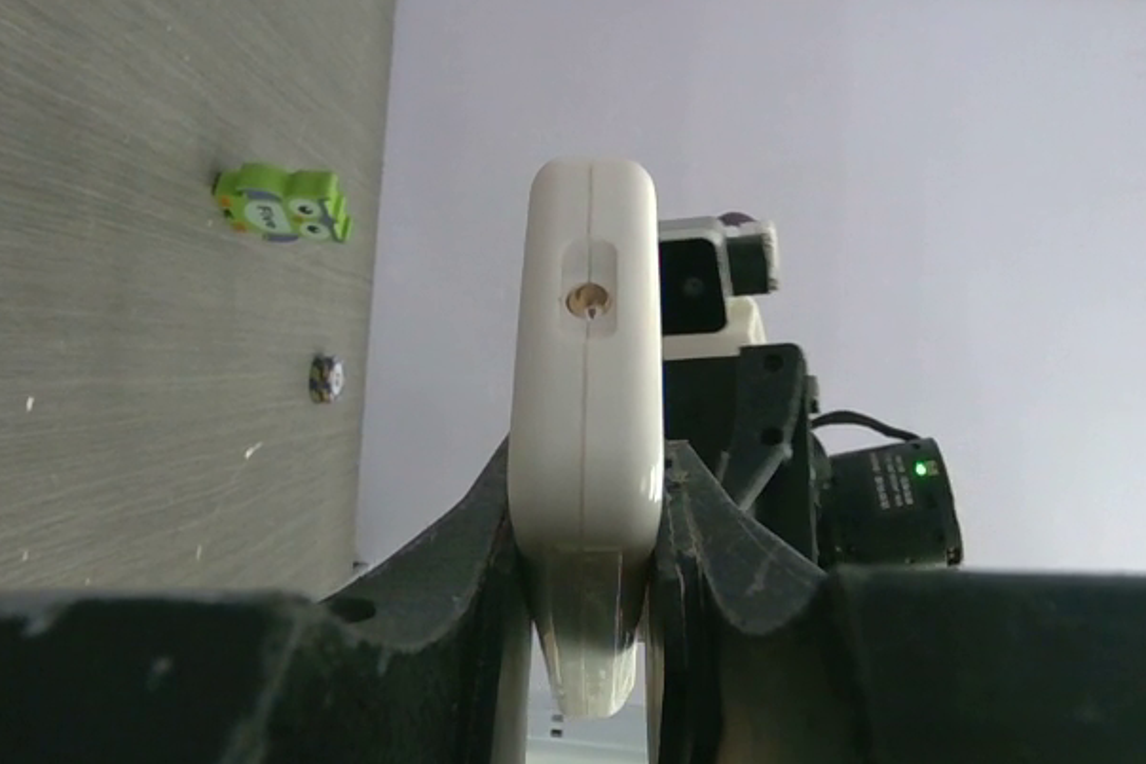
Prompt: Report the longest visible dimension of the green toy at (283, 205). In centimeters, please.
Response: 7.2 cm

